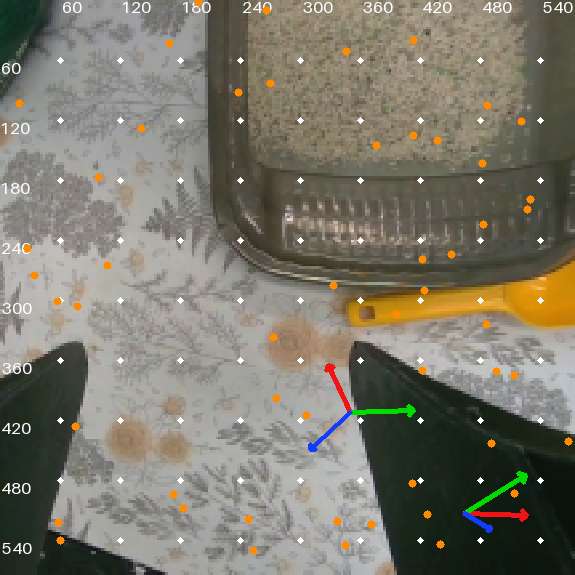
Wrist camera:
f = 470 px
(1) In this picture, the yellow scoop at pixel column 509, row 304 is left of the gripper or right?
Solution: right
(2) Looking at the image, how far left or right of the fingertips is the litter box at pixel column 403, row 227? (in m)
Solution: 0.119 right
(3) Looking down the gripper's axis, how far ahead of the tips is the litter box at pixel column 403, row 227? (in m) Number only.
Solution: 0.148
